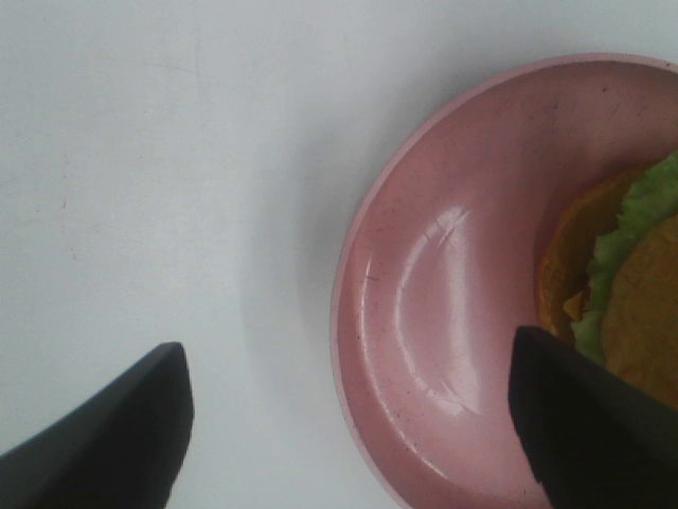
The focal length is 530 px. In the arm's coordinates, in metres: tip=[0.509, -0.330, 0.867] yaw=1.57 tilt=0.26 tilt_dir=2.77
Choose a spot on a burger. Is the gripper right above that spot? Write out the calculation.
Burger: pixel (636, 287)
Spot straight below the gripper: (310, 276)
Error right in the picture ≈ 0.099 m
Error up in the picture ≈ 0.009 m (as if seen from straight overhead; perspective puts the point's pixel below the landing spot)
Picture right, in the arm's axes = (cos(yaw), sin(yaw)) = (cos(1.57), sin(1.57)) = (0.001, 1.000)
Picture up, in the arm's axes = (-sin(yaw), cos(yaw)) = (-1.000, 0.001)
Move = error right × picture right + error up × picture up = 0.099 × (0.001, 1.000) + 0.009 × (-1.000, 0.001) = (-0.009, 0.099) m
Goal = tip + move = (0.509, -0.330) + (-0.009, 0.099) = (0.500, -0.231) m
Distance to move = √((-0.009)² + 0.099²) = 0.099 m
Lined up (within 0.02 m)? 0.099 ≥ 0.02, so no
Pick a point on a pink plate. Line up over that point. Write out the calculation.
Pink plate: pixel (445, 276)
Spot straight below the gripper: (310, 276)
Error right in the picture ≈ 0.059 m
Error up in the picture ≈ 0.000 m
Picture right, in the arm's axes = (cos(yaw), sin(yaw)) = (cos(1.57), sin(1.57)) = (0.001, 1.000)
Picture up, in the arm's axes = (-sin(yaw), cos(yaw)) = (-1.000, 0.001)
Move = error right × picture right + error up × picture up = 0.059 × (0.001, 1.000) + 0.000 × (-1.000, 0.001) = (0.000, 0.059) m
Goal = tip + move = (0.509, -0.330) + (0.000, 0.059) = (0.509, -0.271) m
Distance to move = √(0.000² + 0.059²) = 0.059 m
Lined up before the move (within 0.02 m)? 0.059 ≥ 0.02, so no
